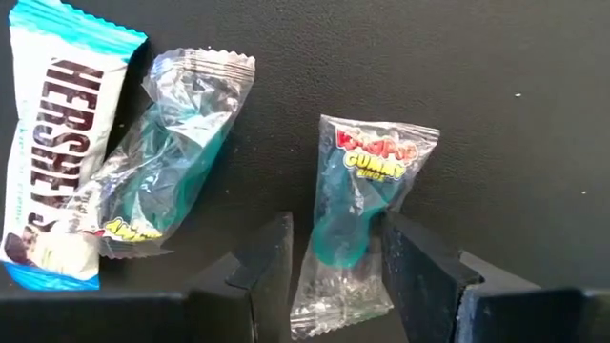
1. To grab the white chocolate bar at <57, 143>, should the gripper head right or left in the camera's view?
left
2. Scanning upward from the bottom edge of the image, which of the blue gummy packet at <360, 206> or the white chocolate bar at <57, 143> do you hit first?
the blue gummy packet
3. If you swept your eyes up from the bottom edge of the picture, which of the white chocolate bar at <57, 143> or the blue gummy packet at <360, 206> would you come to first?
the blue gummy packet
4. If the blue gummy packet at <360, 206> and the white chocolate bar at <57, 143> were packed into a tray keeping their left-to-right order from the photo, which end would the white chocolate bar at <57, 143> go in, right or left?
left
